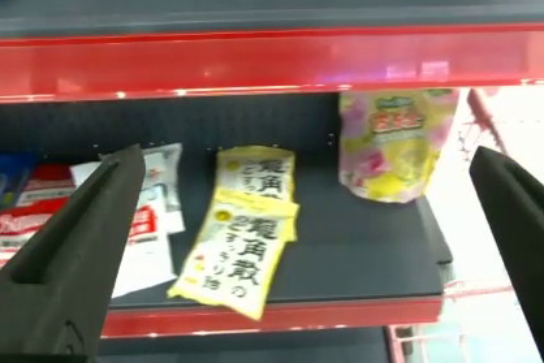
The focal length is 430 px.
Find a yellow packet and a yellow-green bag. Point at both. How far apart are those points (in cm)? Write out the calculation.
Yellow packet: at (250, 233), depth ≈ 63.0 cm
Yellow-green bag: at (394, 142), depth ≈ 63.8 cm
Offset in the image plane ≈ 25.3 cm
Depth offset = 63.8 - 63.0 = 0.8 cm
Total distance = √(offset in the image plane² + depth offset²) = √(25.3² + 0.8²) = 25.3 cm
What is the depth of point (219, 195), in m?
0.68
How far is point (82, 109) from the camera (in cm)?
69.9
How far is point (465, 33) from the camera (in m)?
0.27
